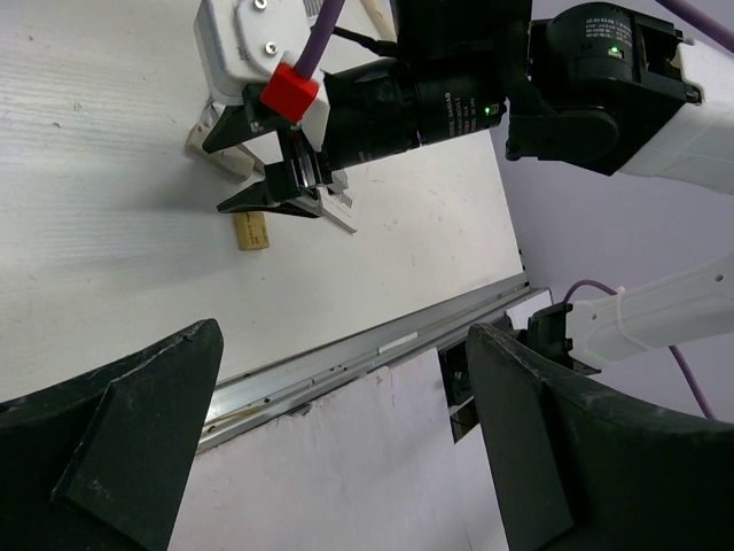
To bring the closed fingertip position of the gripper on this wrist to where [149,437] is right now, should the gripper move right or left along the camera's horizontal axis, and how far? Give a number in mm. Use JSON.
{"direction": "left", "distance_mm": 42}

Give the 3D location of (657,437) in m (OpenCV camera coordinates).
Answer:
(0.036, 0.019, 0.054)

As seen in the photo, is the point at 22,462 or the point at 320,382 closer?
the point at 22,462

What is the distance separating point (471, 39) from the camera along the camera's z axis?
228 millimetres

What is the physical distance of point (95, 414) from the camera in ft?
0.267

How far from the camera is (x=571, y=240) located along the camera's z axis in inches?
30.49

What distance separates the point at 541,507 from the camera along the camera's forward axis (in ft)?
0.291

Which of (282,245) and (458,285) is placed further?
(458,285)

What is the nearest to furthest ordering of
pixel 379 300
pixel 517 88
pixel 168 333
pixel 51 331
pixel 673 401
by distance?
1. pixel 517 88
2. pixel 51 331
3. pixel 168 333
4. pixel 379 300
5. pixel 673 401

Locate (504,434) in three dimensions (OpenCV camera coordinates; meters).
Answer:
(0.036, 0.038, 0.110)

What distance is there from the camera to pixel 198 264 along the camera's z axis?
0.338 m

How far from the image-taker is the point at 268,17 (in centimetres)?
18.6

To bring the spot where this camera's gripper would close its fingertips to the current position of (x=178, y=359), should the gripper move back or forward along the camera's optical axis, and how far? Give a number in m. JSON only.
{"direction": "back", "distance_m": 0.033}

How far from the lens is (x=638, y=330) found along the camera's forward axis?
0.435m

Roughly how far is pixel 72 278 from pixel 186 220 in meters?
0.088

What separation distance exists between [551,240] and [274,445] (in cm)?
63.3

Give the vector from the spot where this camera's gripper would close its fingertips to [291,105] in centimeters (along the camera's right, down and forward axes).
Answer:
(-2.1, -8.7, 3.1)

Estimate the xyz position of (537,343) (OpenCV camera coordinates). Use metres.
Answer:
(0.211, 0.075, 0.528)

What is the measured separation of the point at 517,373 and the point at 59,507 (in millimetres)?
91

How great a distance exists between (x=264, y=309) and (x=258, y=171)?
12.1cm

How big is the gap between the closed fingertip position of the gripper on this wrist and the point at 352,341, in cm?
30.3

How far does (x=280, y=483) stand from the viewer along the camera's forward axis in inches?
13.98

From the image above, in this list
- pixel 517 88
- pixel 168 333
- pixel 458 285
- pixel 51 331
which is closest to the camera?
pixel 517 88

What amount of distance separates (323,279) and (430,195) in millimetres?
235

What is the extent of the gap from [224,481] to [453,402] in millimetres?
311

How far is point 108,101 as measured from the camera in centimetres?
30.7

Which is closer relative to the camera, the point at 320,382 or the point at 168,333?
the point at 168,333
